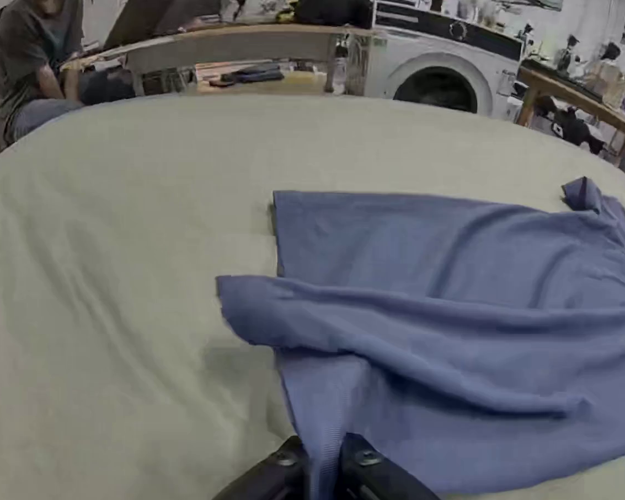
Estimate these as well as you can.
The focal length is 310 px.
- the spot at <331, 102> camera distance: 28.1 in
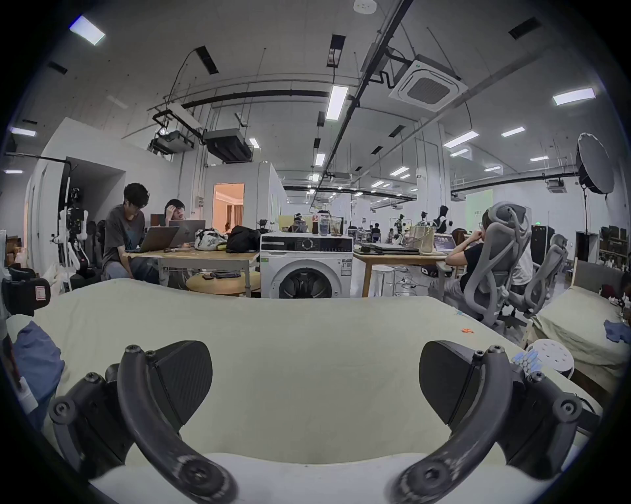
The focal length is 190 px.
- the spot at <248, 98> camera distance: 167.7 in
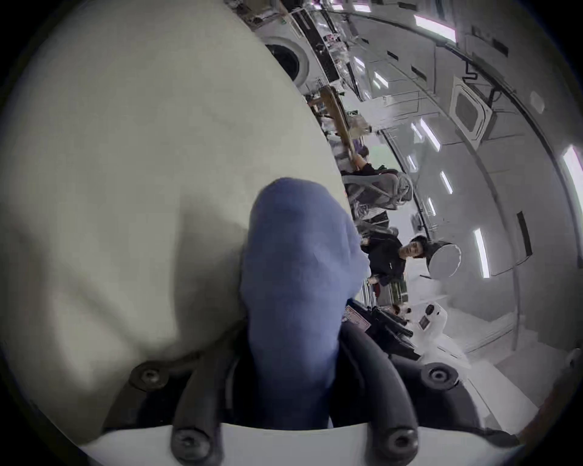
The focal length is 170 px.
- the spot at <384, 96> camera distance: 178.1 in
